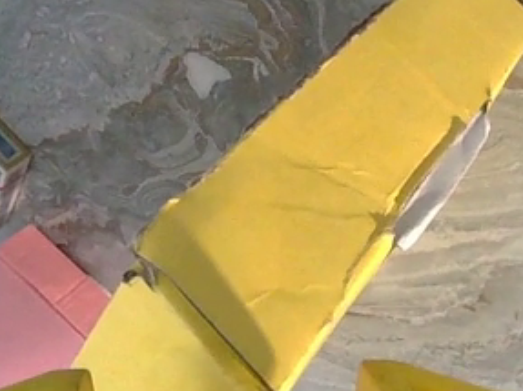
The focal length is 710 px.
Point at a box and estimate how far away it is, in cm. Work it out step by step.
Location: (256, 262)
Endpoints: (197, 182), (352, 300)
Span in the image = sqrt((352 - 197)**2 + (300 - 182)**2) = 195 px
Real span ~ 3.0 cm
Distance from the camera = focal length * real span / span in the image = 710 * 3.0 / 195 = 10.9 cm
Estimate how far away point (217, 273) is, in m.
0.104
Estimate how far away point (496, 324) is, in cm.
24.5
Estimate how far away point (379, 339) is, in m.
0.286
